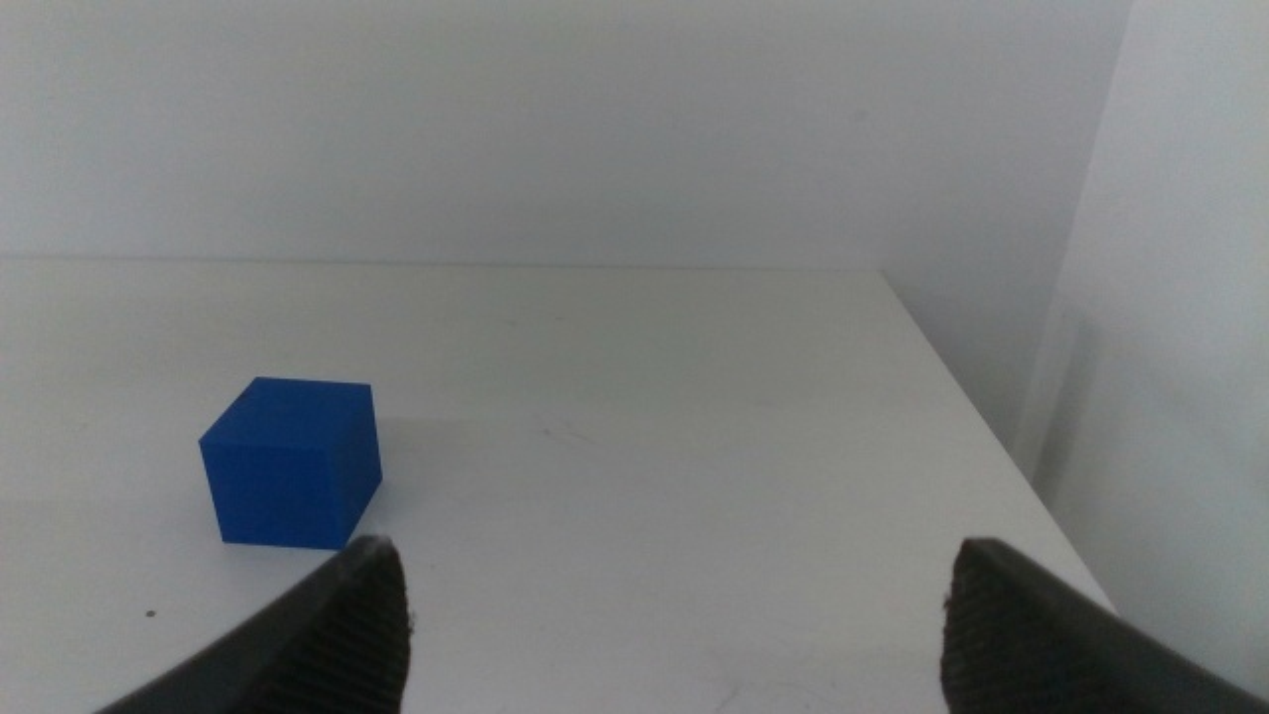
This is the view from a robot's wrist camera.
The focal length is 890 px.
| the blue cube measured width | 3 inches |
